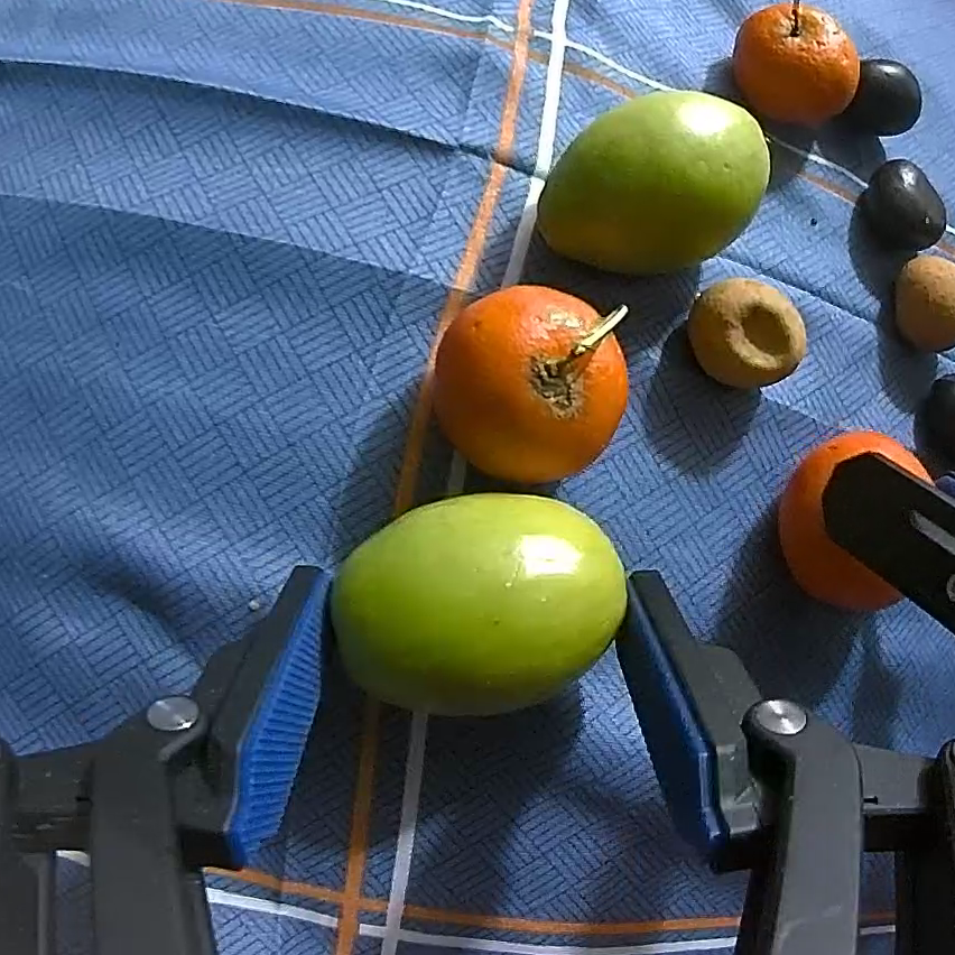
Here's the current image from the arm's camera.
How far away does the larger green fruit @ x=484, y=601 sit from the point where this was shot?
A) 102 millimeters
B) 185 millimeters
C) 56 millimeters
A)
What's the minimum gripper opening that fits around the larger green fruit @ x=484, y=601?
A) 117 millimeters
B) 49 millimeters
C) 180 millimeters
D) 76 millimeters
B)
